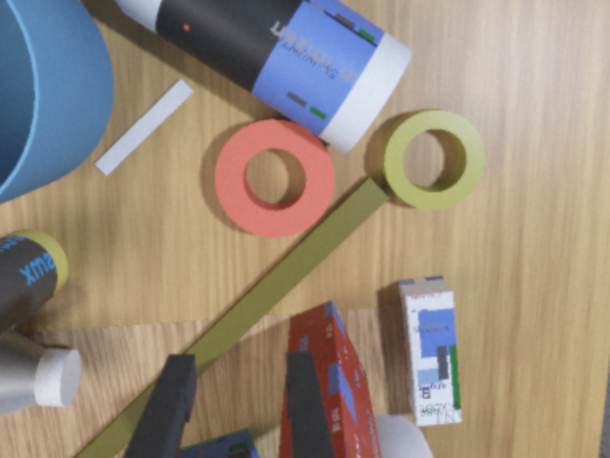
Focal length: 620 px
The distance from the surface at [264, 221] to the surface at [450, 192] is 95mm.
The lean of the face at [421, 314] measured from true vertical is 90 deg.
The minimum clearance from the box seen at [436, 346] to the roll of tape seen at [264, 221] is 59mm.
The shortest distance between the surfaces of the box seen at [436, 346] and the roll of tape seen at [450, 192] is 41mm.
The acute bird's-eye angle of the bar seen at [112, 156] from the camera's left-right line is 43 deg.
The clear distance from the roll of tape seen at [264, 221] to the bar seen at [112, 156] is 30mm.
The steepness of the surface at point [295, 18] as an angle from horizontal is 21 deg.
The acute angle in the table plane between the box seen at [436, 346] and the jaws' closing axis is 83 deg.
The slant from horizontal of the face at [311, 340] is 90 deg.
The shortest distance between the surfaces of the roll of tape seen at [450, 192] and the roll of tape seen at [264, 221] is 26mm.
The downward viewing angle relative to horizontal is 76 deg.
